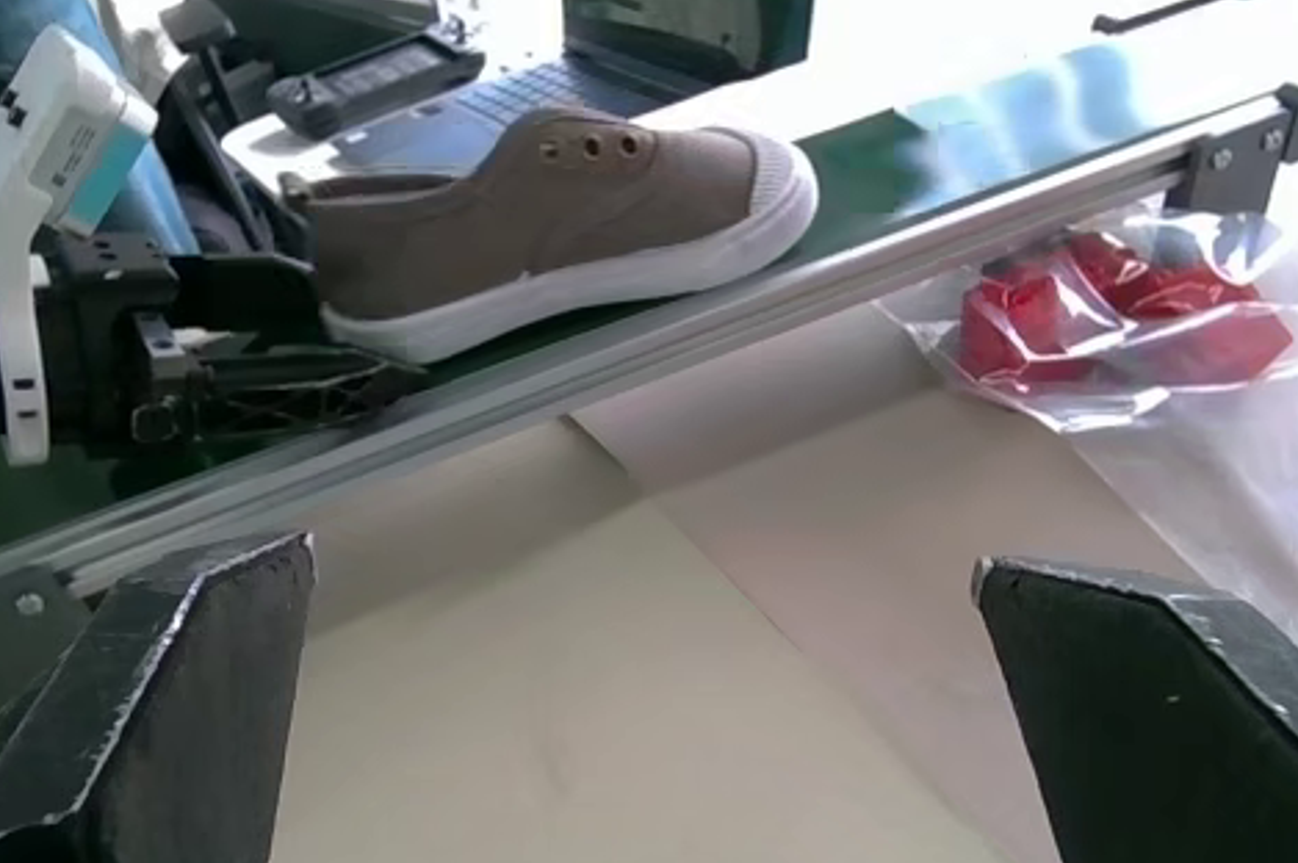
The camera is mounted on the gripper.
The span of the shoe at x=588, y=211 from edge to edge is 6.0 cm.
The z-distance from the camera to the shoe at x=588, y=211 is 33.4 cm.
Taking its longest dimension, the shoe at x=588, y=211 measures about 15.9 cm.
